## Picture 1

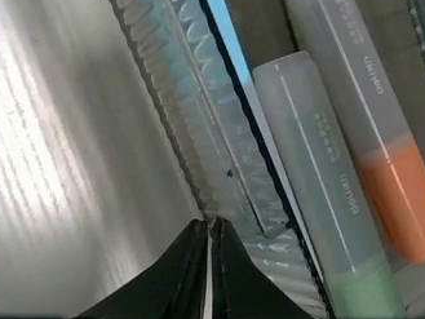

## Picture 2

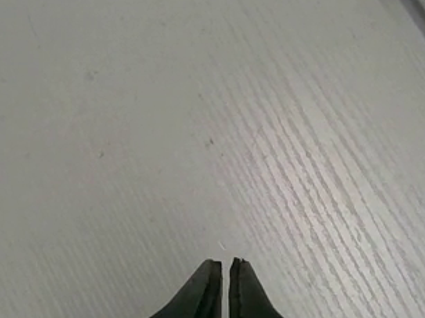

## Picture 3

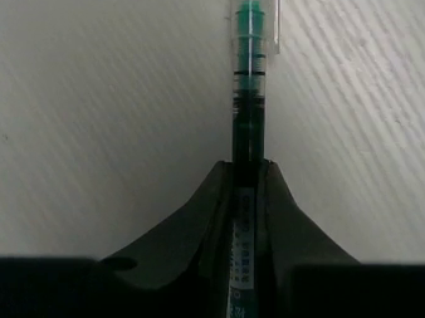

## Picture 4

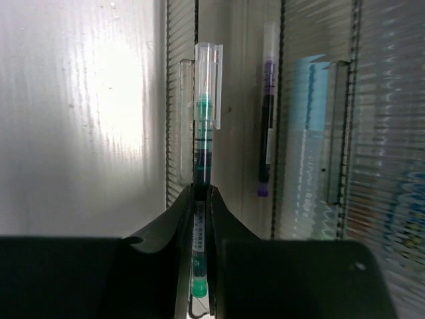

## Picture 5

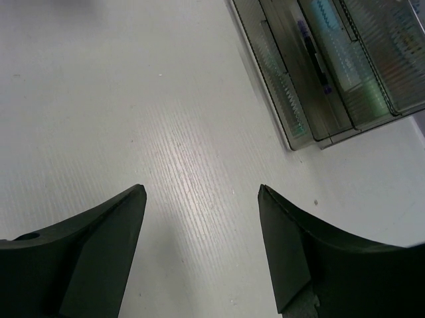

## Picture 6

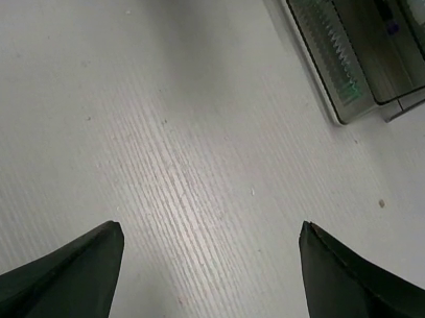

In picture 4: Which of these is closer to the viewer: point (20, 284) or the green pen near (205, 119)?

point (20, 284)

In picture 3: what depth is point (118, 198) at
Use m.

about 0.170 metres

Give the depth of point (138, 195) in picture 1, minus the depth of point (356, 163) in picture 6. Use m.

-0.122 metres

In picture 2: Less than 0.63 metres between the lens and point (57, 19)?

yes

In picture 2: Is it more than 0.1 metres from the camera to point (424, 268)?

yes

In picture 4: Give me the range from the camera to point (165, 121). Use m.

about 0.192 metres

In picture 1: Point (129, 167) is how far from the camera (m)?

about 0.212 metres

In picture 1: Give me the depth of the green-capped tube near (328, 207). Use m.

about 0.162 metres

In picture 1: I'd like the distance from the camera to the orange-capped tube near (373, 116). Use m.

about 0.176 metres

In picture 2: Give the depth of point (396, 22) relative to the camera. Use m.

about 0.271 metres

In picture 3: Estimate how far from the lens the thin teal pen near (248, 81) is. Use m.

about 0.151 metres

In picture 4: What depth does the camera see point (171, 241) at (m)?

about 0.074 metres

